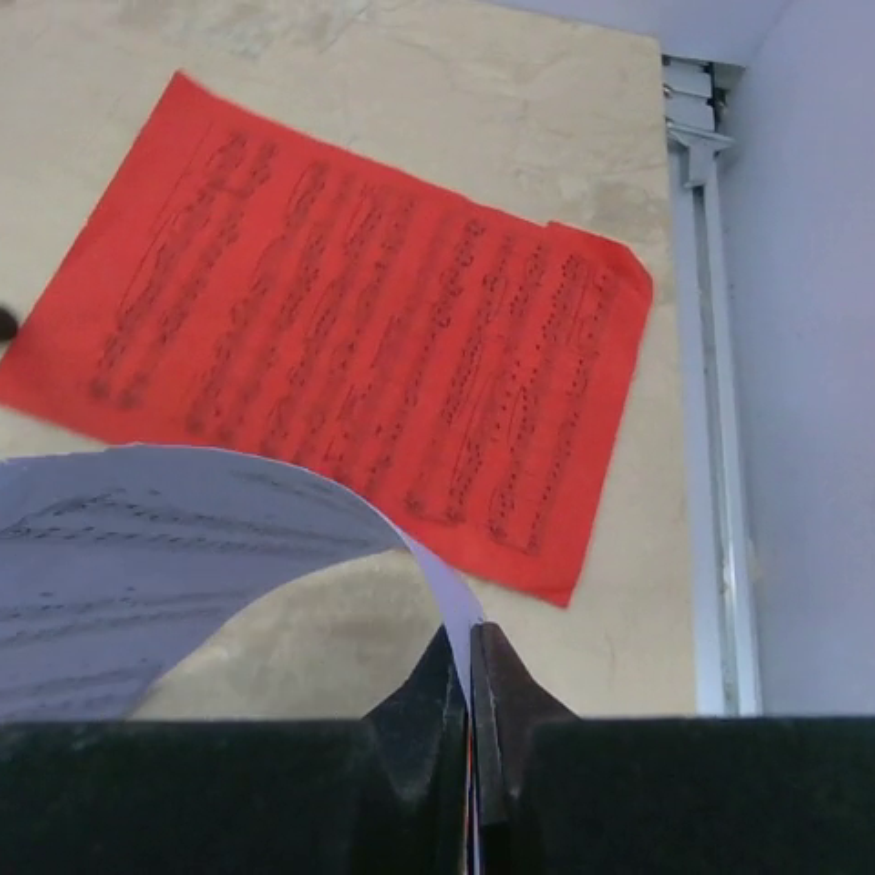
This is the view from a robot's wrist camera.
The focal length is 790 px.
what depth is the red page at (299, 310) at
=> It's about 41.1 cm away.
